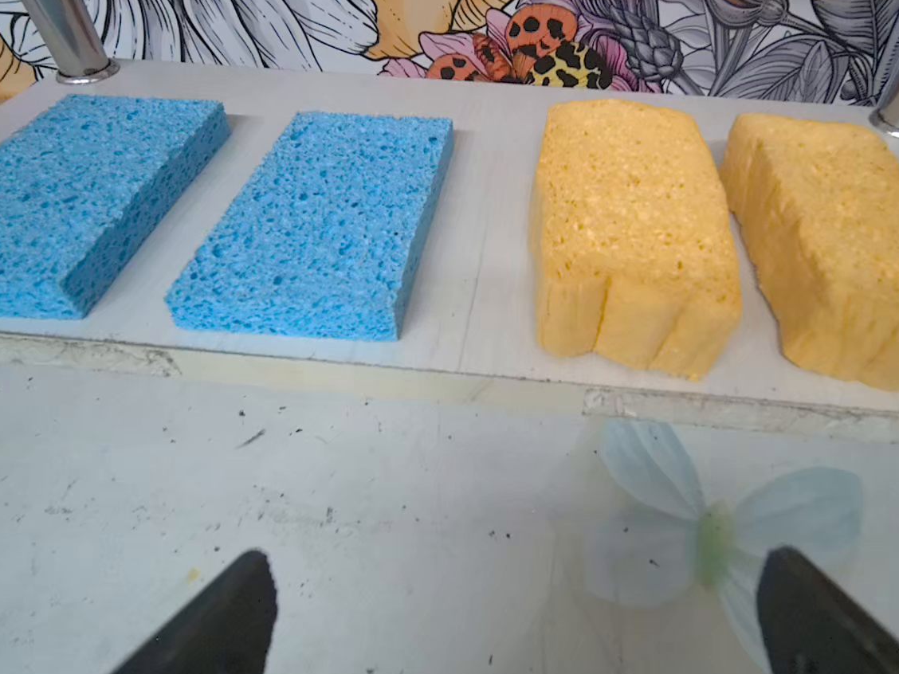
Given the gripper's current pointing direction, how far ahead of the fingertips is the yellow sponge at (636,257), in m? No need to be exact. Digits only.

0.08

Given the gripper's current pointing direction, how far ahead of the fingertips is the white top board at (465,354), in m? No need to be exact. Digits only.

0.08

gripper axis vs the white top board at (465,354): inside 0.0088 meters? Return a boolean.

false

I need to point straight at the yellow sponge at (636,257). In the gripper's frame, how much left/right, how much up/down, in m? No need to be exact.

right 0.04, up 0.02

